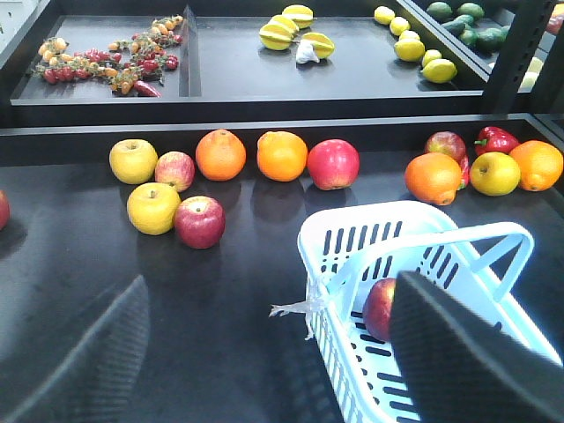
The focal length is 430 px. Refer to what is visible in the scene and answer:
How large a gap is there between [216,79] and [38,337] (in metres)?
0.757

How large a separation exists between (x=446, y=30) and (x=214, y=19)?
2.373 feet

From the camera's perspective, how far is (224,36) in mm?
1341

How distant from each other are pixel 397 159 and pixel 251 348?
519 millimetres

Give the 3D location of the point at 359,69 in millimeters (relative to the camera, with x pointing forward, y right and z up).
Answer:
(1211, 242, 348)

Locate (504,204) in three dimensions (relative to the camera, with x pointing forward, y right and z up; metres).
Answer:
(0.802, 0.423, -0.019)

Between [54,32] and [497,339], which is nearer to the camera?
[497,339]

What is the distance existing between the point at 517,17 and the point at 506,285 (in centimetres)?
61.7

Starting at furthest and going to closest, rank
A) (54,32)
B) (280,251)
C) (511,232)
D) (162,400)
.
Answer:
1. (54,32)
2. (280,251)
3. (162,400)
4. (511,232)

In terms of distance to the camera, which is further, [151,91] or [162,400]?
[151,91]

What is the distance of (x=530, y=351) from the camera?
0.281 ft

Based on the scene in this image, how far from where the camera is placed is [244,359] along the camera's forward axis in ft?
1.783

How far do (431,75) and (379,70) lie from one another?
0.459 feet

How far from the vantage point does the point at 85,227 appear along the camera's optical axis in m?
0.699

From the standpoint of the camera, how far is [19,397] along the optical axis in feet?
0.226

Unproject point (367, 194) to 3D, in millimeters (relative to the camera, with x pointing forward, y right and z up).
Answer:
(807, 175, 0)

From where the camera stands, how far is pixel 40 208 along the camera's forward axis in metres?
0.725

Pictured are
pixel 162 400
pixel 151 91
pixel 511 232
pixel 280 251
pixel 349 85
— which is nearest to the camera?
pixel 511 232

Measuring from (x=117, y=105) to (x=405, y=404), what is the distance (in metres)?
0.720

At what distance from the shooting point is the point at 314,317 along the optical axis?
1.769ft

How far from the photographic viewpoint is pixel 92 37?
49.87 inches

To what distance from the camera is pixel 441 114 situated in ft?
3.261
